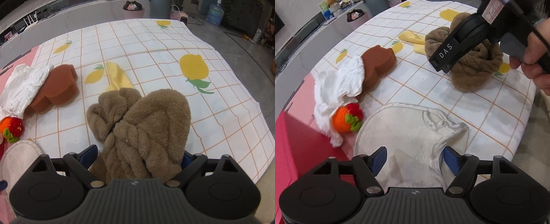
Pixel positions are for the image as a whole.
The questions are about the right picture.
Q1. Which sits closer to the camera, the lemon-print cloth at pixel column 485, row 110 or the brown sponge at pixel column 377, row 64, in this frame?
A1. the lemon-print cloth

Q2. Check whether pixel column 373, row 198 lies at a greater depth than the yellow cloth at pixel column 412, row 39.
A2. nope

Q3. Of the grey bin at pixel column 375, row 1 and pixel column 377, row 96, which sits deeper in the scene?
A3. the grey bin at pixel column 375, row 1

Q4. Need the closer of pixel column 333, row 75 and the orange knitted fruit at pixel column 345, row 120 to the camera.
A4. the orange knitted fruit at pixel column 345, row 120

Q5. Need the farther of the brown slipper at pixel column 472, row 65 and pixel column 496, row 145 from the camera.
A5. the brown slipper at pixel column 472, row 65

Q6. Is it pixel column 414, row 17 or pixel column 441, row 152 that's closer to the camera?
A6. pixel column 441, row 152

Q7. I want to know how far the cream slipper at pixel column 412, row 138 is from the camera.
A7. about 0.186 m

Q8. How far away does pixel column 416, row 121 sit from the point where this was shot?
A8. about 0.196 m

